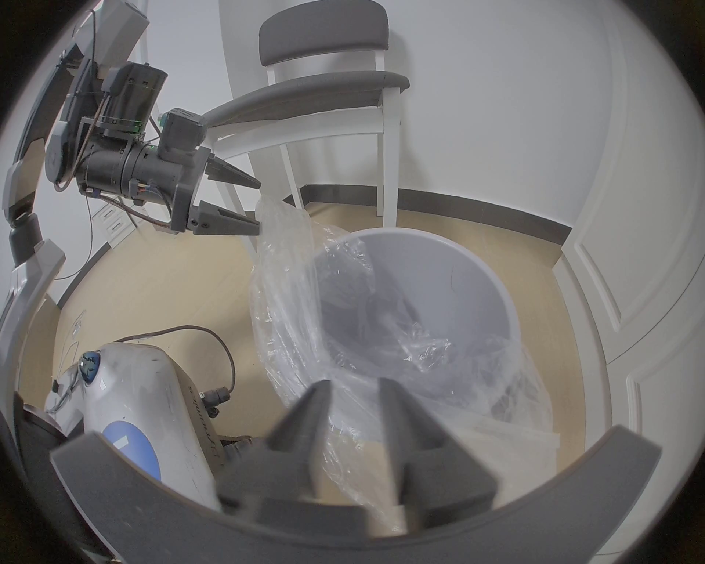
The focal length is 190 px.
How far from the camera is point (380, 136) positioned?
50.6cm

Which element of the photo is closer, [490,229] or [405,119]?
[405,119]

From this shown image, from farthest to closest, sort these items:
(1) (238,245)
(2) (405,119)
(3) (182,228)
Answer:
(1) (238,245) → (2) (405,119) → (3) (182,228)

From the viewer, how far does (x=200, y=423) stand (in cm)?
13.2

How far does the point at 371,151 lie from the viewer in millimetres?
645

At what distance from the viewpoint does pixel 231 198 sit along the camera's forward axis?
343 millimetres

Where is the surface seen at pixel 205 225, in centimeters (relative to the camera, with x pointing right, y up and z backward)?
(-13.1, 5.1, -14.0)

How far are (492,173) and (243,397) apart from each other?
0.979 metres

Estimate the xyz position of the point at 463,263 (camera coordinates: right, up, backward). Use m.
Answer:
(0.132, 0.023, -0.207)

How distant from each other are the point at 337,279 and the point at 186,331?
1.733 feet

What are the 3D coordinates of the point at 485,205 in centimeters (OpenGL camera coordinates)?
(51.8, 29.9, -61.5)

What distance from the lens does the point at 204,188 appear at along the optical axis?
78.7 cm

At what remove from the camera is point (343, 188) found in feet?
2.624

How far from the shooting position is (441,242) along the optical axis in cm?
21.9

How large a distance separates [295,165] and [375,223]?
452 mm

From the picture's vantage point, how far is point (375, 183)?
73.3cm

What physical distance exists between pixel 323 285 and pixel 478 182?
0.713m

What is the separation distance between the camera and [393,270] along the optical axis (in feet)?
0.858

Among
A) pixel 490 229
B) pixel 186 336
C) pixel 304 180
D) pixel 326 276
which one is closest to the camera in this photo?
pixel 326 276

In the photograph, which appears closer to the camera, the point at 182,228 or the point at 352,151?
the point at 182,228

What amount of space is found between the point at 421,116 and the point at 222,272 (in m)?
0.881

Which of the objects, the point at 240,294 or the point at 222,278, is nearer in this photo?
the point at 240,294

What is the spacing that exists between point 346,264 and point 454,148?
2.106 feet
